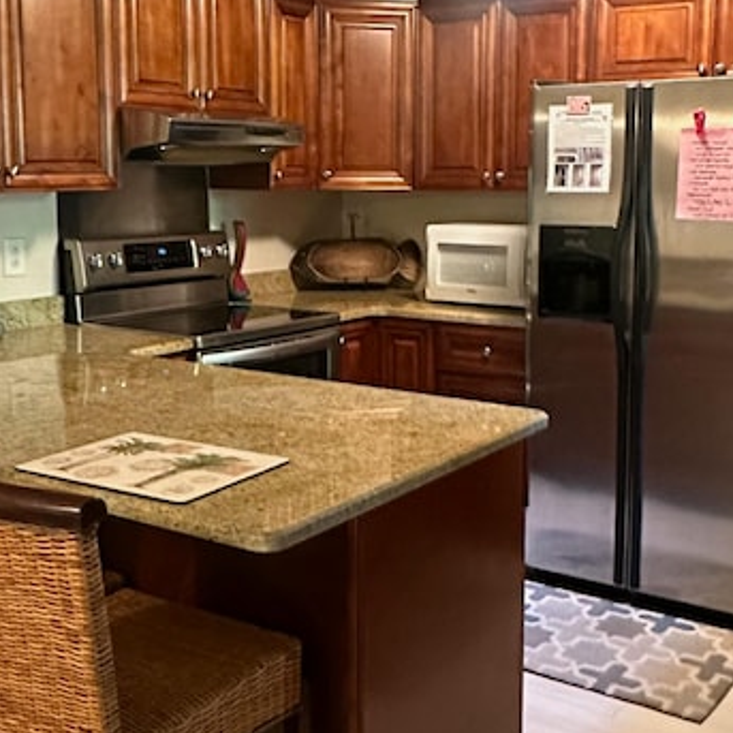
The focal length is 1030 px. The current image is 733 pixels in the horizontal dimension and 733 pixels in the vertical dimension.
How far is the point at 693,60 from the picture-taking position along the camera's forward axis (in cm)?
354

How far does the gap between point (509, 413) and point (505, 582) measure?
37 cm

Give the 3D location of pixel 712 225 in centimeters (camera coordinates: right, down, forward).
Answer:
(108, -44, 311)

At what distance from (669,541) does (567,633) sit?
463 mm

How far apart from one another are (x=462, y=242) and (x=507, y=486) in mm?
2087

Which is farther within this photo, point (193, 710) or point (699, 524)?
point (699, 524)

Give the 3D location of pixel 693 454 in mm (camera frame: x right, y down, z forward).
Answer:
(1063, 286, 3266)

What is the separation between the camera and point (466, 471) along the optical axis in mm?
2077

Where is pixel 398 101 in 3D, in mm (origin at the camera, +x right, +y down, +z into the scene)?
(138, -1110, 4291)

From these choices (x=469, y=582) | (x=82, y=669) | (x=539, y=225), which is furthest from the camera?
(x=539, y=225)

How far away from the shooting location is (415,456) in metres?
1.90

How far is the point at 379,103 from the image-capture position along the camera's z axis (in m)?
4.31

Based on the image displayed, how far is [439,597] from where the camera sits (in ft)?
6.67

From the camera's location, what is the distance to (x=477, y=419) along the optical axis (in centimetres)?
215

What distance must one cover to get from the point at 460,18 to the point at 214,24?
3.34 ft

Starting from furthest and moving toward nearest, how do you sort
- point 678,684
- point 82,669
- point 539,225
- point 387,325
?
point 387,325 → point 539,225 → point 678,684 → point 82,669

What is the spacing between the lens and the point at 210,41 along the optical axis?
145 inches

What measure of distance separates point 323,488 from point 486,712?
0.83 metres

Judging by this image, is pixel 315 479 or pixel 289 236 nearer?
pixel 315 479

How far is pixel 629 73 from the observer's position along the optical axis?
368 centimetres

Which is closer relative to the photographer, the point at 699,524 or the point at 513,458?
the point at 513,458

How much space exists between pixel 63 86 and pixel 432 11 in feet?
5.25

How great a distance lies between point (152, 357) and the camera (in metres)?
3.09
